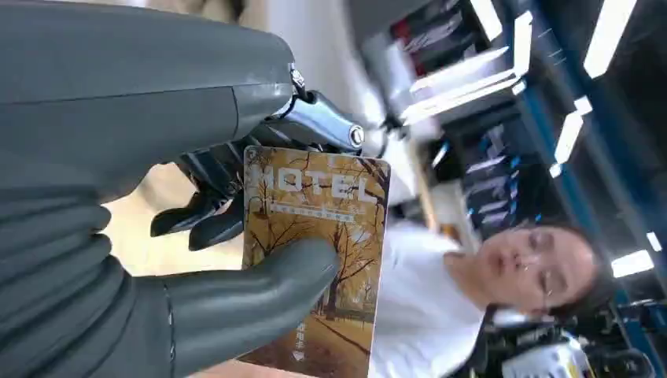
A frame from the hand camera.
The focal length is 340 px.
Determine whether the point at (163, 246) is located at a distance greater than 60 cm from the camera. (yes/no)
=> No.
